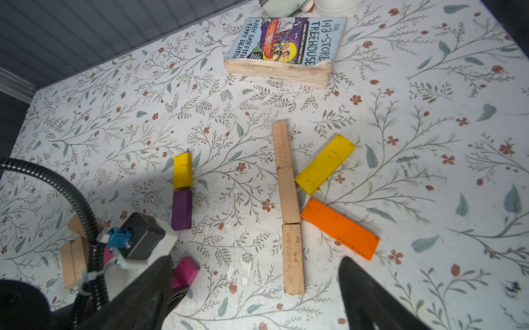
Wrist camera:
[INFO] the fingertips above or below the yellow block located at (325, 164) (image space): Below.
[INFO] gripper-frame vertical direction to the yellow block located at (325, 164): Down.
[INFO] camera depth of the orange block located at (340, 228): 234 mm.
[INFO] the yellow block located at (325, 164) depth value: 263 mm.
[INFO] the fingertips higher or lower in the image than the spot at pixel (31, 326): Higher.
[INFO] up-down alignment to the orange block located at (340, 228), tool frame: 87 mm down.
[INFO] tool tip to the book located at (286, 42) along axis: 328 mm.
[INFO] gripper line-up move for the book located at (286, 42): 51 mm right, then 118 mm up.
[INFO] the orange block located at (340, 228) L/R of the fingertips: Right.
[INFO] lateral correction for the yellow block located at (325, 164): Right.
